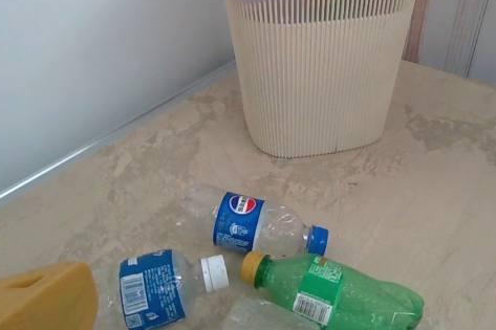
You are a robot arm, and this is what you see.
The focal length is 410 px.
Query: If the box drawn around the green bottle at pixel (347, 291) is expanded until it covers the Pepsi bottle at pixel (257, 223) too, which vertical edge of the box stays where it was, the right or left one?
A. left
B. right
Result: B
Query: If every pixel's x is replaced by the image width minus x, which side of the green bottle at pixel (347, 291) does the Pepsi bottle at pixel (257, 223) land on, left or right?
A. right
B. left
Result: A
